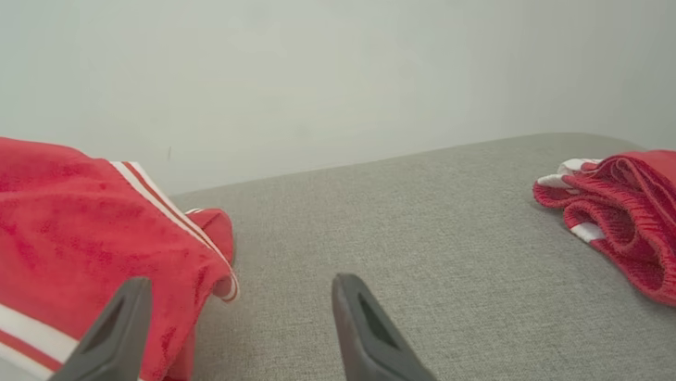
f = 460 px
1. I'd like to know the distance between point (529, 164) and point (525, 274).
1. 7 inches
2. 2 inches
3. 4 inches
1. 7 inches
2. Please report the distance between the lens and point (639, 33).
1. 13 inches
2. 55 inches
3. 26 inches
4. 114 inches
3. 26 inches
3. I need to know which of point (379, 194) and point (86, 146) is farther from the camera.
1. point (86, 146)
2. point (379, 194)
1. point (86, 146)
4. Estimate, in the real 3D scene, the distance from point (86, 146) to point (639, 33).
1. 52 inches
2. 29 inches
2. 29 inches
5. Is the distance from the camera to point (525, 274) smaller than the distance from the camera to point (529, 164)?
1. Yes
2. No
1. Yes
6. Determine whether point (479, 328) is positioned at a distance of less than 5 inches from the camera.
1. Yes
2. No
2. No
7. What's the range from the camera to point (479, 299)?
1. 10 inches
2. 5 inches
1. 10 inches
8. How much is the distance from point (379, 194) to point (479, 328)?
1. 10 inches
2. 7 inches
2. 7 inches
